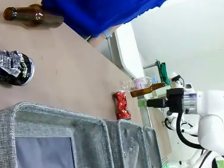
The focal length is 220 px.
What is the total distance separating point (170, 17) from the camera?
8.999ft

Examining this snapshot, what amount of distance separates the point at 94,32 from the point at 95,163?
1.589 ft

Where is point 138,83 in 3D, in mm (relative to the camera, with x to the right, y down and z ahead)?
(122, -4, 1014)

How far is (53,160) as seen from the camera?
40.6cm

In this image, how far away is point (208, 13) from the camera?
2.614 meters

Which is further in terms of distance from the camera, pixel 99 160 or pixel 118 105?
pixel 118 105

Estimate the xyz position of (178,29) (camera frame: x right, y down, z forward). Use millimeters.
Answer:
(942, -800, 2971)

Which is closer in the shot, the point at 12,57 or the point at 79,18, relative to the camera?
the point at 12,57

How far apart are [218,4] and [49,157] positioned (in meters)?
2.771

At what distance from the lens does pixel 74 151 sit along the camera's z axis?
0.481 meters

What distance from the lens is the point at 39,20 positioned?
0.451 m

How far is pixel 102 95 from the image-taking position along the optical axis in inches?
30.61

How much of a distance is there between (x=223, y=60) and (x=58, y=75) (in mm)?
3623

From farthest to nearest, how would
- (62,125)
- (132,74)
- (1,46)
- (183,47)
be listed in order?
(183,47)
(132,74)
(62,125)
(1,46)

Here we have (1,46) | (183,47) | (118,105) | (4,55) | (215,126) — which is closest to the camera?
(4,55)

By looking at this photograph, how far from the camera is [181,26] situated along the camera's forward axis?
2.908 meters

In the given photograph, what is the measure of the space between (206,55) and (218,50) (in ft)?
0.777

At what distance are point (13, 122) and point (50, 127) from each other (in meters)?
0.188

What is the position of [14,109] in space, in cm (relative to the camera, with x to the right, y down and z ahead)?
(-12.0, 3.0, 25.1)

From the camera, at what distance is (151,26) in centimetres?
290.6

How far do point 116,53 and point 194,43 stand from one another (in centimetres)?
246.3

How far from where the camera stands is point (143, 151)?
0.772 metres

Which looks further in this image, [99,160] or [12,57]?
[99,160]
